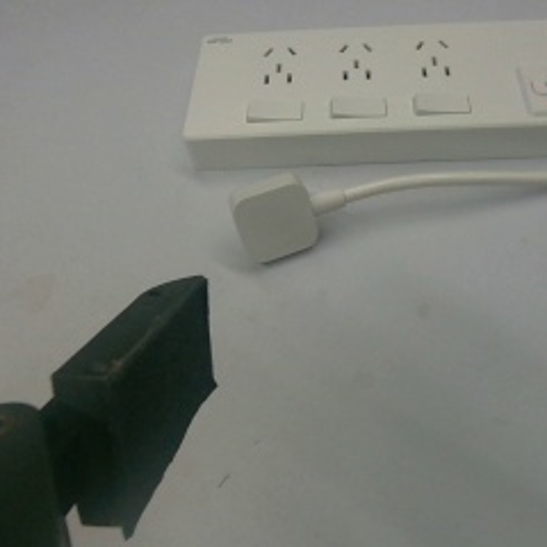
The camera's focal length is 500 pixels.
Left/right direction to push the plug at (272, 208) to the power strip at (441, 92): right.
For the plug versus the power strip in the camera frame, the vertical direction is down.
